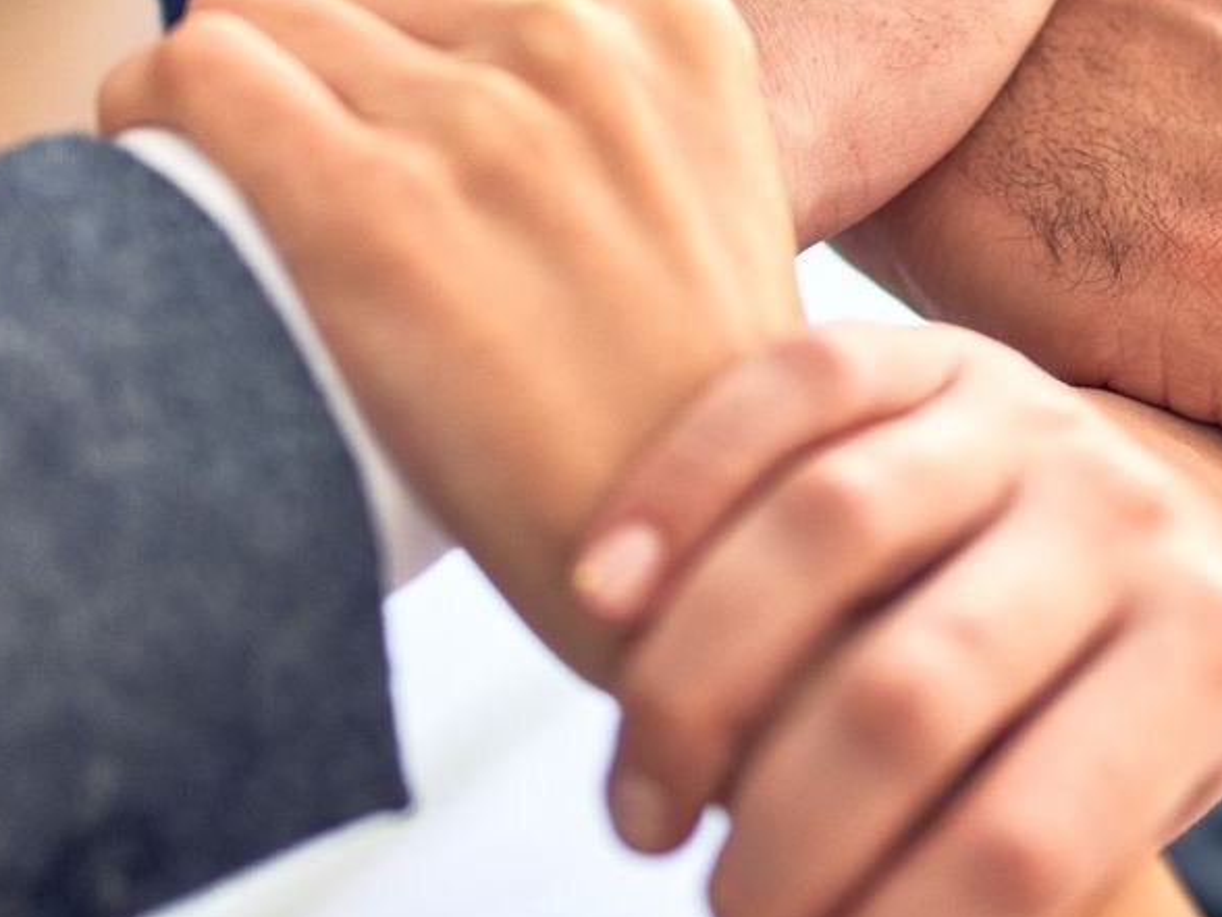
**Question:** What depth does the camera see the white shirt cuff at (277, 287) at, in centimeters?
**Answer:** About 58.7 cm.

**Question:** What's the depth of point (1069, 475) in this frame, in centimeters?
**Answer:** About 60.1 cm.

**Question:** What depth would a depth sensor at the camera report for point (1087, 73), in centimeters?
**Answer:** About 72.0 cm.

